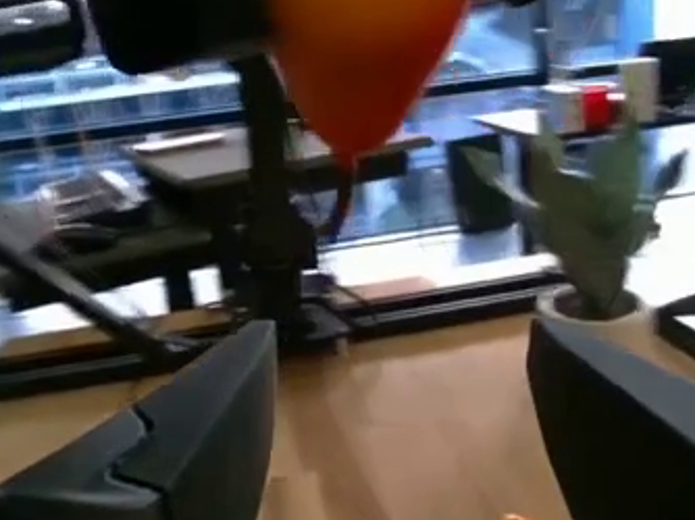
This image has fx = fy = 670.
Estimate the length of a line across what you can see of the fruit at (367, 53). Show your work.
Actual span ≈ 2.4 cm
Opposite edges: (278, 67), (453, 41)
Span in pixels = √((453 - 278)² + (67 - 41)²) = 177 px
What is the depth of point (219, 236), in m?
1.017
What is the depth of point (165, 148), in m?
1.324
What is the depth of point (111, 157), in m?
3.563
